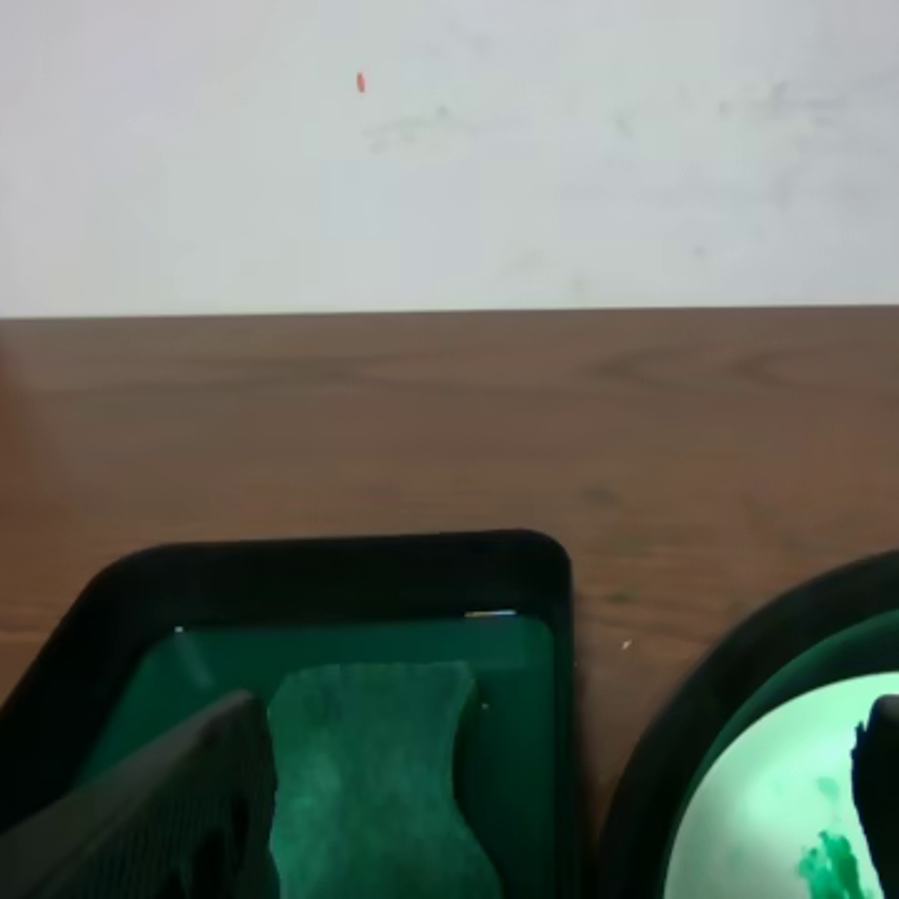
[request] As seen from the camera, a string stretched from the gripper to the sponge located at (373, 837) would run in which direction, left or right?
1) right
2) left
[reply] 2)
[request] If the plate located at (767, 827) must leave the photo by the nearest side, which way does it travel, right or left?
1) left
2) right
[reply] 2)
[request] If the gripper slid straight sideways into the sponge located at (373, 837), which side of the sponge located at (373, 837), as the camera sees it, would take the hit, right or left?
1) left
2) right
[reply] 2)
